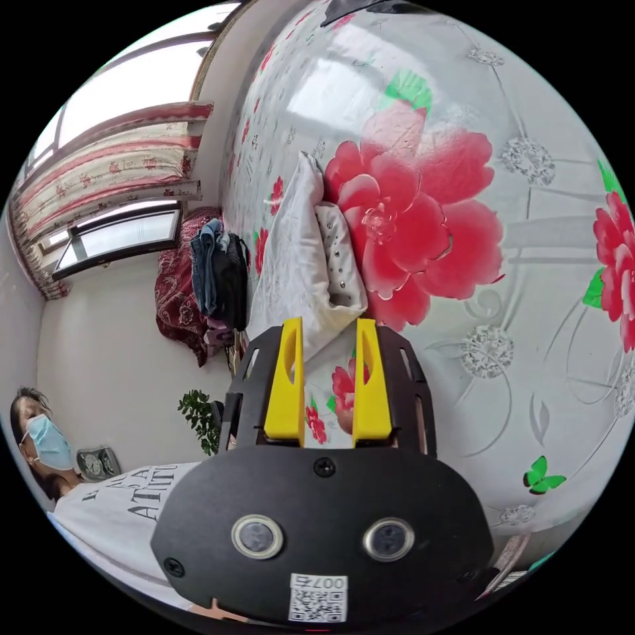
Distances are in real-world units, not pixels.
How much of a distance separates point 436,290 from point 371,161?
128mm

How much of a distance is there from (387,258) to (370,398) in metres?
0.114

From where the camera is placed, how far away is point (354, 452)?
48 millimetres

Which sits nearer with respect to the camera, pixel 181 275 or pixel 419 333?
pixel 419 333

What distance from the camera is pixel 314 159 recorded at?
19.5 cm

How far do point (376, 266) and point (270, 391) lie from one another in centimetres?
13.0

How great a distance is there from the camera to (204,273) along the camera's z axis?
24.23 inches

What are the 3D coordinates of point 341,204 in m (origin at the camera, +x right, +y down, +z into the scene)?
(0.027, -0.125, 0.172)

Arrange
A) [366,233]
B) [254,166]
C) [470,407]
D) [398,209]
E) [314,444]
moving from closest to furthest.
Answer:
1. [470,407]
2. [398,209]
3. [366,233]
4. [314,444]
5. [254,166]

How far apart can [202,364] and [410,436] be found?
1.631 m

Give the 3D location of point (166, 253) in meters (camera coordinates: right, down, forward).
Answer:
(-1.286, -0.607, 1.228)

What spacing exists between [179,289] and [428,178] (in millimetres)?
1477

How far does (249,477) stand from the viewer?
0.041 m

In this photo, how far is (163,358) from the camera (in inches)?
48.40

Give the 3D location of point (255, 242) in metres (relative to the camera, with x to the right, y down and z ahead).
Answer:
(-0.175, -0.236, 0.496)

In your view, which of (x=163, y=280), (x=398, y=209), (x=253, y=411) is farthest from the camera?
(x=163, y=280)

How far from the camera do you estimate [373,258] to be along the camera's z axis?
152 millimetres

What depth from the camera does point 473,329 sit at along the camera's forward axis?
0.296ft

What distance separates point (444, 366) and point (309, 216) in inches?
7.55

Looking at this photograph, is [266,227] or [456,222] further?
[266,227]

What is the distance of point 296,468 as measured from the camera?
44 millimetres

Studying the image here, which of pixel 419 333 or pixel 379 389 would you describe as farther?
pixel 419 333

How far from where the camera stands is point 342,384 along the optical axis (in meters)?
0.225
